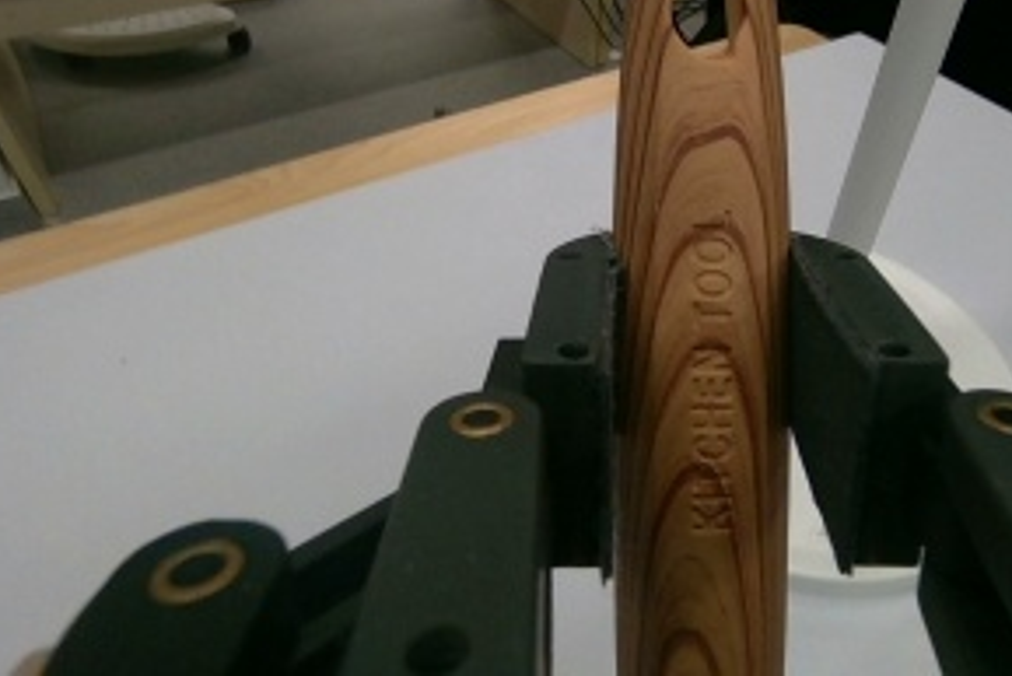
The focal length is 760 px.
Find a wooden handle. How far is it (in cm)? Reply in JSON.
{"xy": [698, 173], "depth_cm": 9.5}
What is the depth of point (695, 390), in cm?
9.3
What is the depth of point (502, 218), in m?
0.45
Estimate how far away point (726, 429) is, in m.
0.09
